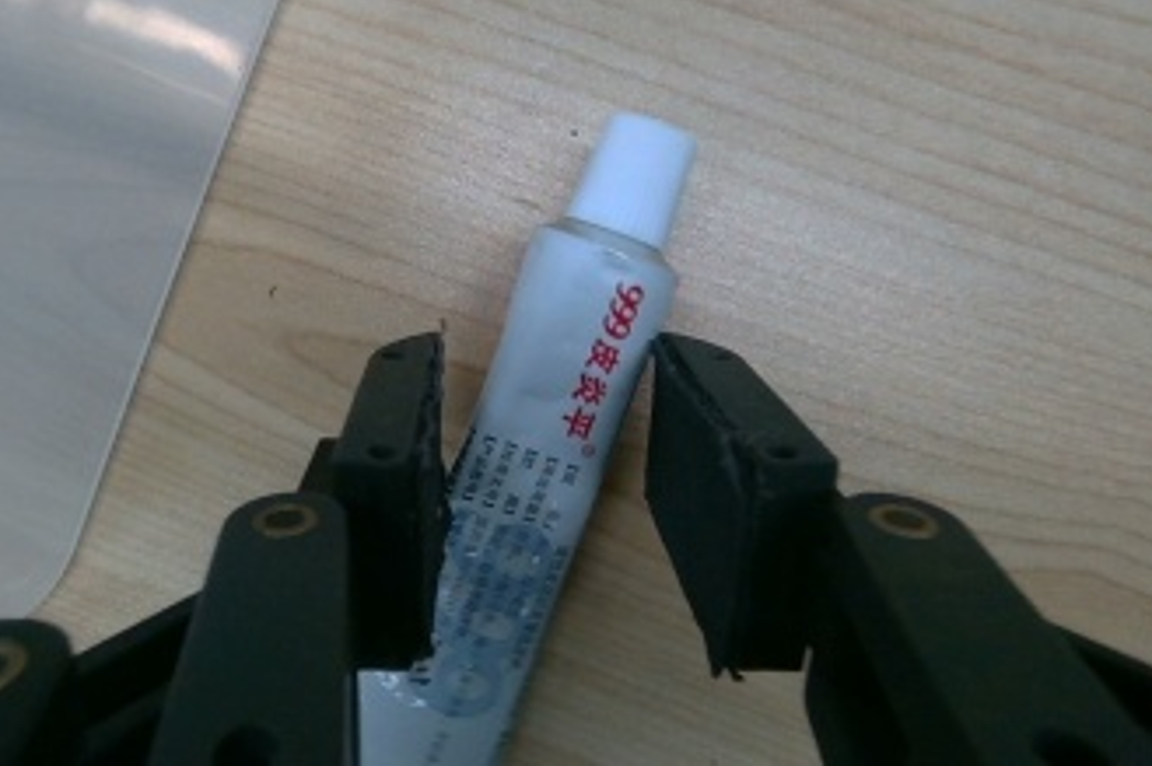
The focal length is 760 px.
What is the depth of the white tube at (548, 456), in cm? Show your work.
Actual span ≈ 1.7 cm
Edge pixels: (473, 427), (600, 477)
Apparent span = √((600 - 473)² + (477 - 427)²) = 136 px
Distance = focal length × actual span / apparent span = 760 × 1.7 / 136 = 9.5 cm
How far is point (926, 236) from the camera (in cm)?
11.8
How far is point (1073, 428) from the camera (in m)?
0.117
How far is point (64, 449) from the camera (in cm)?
12.5
